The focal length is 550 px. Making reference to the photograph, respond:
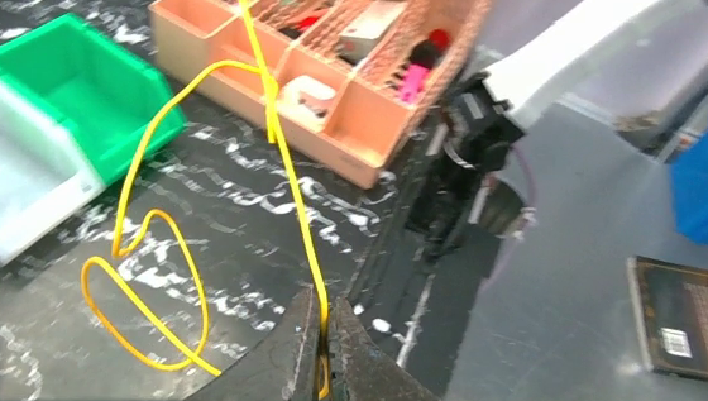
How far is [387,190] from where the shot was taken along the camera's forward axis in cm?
67.5

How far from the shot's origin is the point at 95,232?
549 mm

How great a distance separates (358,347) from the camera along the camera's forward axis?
0.101 meters

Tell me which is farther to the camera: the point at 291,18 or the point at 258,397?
the point at 291,18

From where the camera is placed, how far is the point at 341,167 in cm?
66.4

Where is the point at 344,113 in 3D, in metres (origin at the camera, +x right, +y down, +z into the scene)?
(-0.012, -0.107, 0.682)

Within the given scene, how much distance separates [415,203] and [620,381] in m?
0.299

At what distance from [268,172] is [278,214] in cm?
6.0

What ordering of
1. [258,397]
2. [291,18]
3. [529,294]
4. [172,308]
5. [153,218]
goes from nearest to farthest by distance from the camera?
[258,397] → [172,308] → [153,218] → [529,294] → [291,18]

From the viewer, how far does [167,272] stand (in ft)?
1.778

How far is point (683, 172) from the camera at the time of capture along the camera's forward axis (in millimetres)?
785

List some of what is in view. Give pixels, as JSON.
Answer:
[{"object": "cable", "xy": [291, 175]}]

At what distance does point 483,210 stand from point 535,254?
0.082 m

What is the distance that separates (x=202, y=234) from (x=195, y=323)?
10.1 cm

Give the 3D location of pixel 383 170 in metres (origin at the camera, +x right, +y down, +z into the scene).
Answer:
(0.035, -0.036, 0.665)

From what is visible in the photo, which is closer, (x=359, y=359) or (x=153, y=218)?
(x=359, y=359)

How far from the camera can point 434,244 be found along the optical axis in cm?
63.9

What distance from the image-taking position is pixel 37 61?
602 mm
